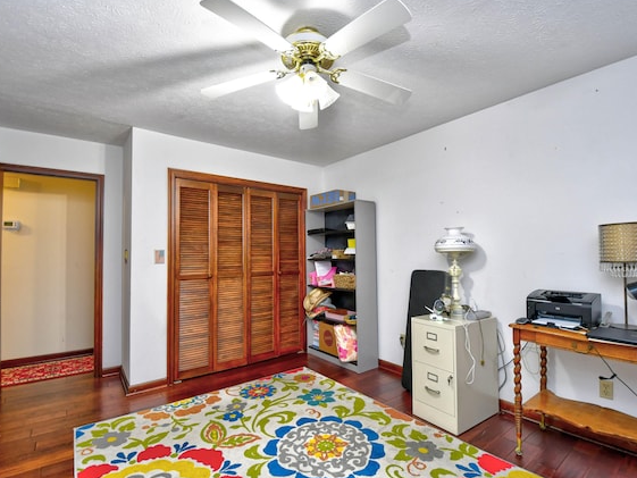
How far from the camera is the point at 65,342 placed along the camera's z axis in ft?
13.5

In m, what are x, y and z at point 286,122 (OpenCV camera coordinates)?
(-0.28, -1.05, 2.97)

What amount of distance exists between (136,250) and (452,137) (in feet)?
10.1

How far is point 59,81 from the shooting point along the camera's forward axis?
7.48ft

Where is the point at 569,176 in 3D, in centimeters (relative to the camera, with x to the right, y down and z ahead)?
(175, -43, 224)

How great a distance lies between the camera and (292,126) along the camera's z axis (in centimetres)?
308

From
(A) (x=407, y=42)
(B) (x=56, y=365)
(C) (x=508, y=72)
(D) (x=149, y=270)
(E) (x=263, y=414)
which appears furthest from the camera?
(B) (x=56, y=365)

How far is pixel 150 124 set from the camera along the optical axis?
306 centimetres

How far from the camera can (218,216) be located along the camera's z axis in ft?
11.8

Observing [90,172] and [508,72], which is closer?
[508,72]

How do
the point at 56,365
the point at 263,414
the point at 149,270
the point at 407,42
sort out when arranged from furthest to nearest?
1. the point at 56,365
2. the point at 149,270
3. the point at 263,414
4. the point at 407,42

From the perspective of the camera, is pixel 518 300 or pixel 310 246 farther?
pixel 310 246

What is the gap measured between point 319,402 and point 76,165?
336 centimetres

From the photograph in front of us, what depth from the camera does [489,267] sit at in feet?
8.79

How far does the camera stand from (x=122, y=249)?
363 centimetres

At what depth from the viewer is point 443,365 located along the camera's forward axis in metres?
2.33

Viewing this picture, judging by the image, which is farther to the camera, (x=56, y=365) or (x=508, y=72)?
(x=56, y=365)

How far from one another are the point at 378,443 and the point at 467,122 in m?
2.62

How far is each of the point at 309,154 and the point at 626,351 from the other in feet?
10.9

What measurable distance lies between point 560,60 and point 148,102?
2901 mm

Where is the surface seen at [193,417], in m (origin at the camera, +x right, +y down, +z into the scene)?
(-0.96, 1.37, 2.56)

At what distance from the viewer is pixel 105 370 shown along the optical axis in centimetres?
352

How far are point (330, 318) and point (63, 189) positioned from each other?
370 cm
